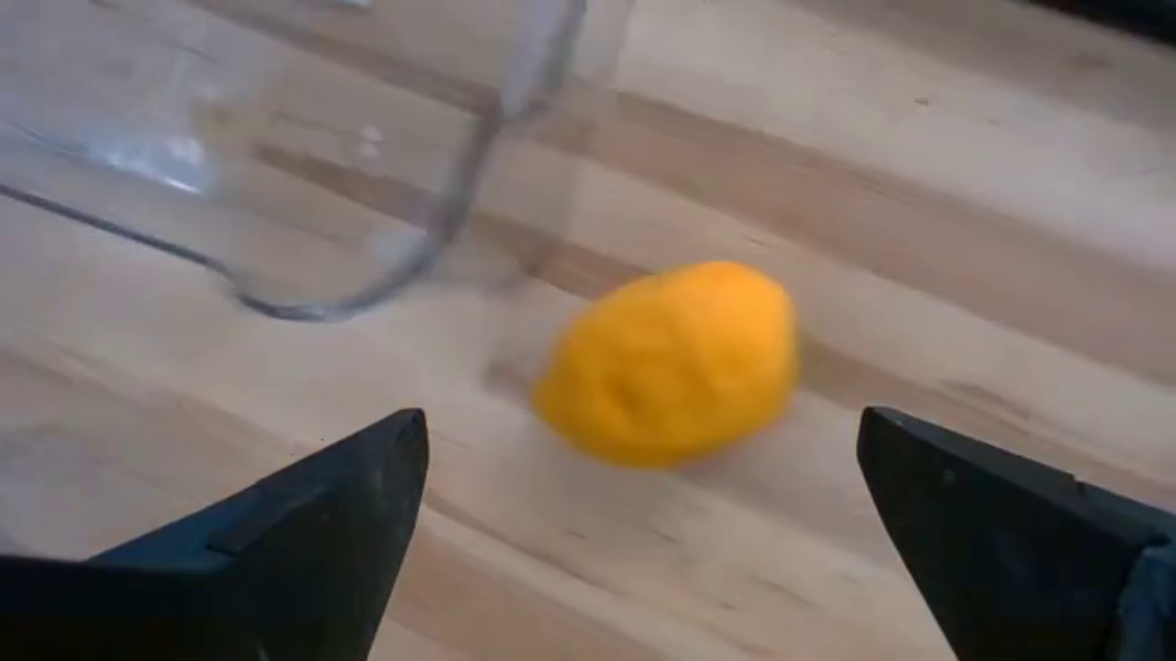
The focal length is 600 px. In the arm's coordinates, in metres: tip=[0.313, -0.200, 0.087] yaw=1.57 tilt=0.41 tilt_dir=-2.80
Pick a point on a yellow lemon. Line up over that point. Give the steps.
Yellow lemon: pixel (667, 379)
Spot straight below the gripper: (665, 408)
Gap right in the picture: about 0.000 m
Gap up in the picture: about 0.007 m
Picture right, in the arm's axes = (cos(yaw), sin(yaw)) = (cos(1.57), sin(1.57)) = (0.001, 1.000)
Picture up, in the arm's axes = (-sin(yaw), cos(yaw)) = (-1.000, 0.001)
Move = gap right * picture right + gap up * picture up = 0.000 * (0.001, 1.000) + 0.007 * (-1.000, 0.001) = (-0.007, 0.000) m
Goal = tip + move = (0.313, -0.200) + (-0.007, 0.000) = (0.306, -0.200) m
Length of the move = sqrt((-0.007)^2 + 0.000^2) = 0.007 m
Lined up before moving (within 0.02 m)? 0.007 < 0.02, so yes
